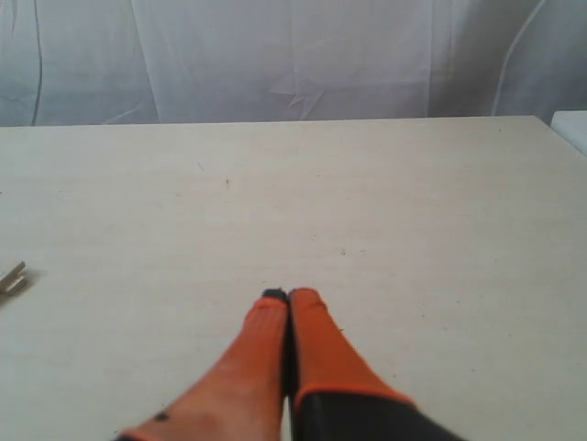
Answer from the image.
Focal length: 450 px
Q1. I need to know if the spot at x=365, y=300 is closer than 200 mm to the camera.
A1. no

Q2. How far away from the viewer does the spot at x=306, y=41 sit in mm?
A2. about 745 mm

Q3. What's the extra depth of the spot at x=158, y=85 beyond the spot at x=16, y=176 in mm?
A3. about 238 mm

Q4. distance from camera to the spot at x=493, y=381 in mm?
A4. about 304 mm

Q5. I'd like the distance from the camera to the spot at x=546, y=84. Use mm.
A5. about 764 mm

Q6. How far do you reckon the spot at x=493, y=381 is from the spot at x=365, y=300 in mm?
A6. about 106 mm

Q7. Report the point-to-point distance between the spot at x=16, y=176 and the spot at x=306, y=41. Use mm.
A7. about 469 mm

Q8. Estimate the real-world distance between the spot at x=347, y=160 and the spot at x=546, y=84. Use mm.
A8. about 423 mm

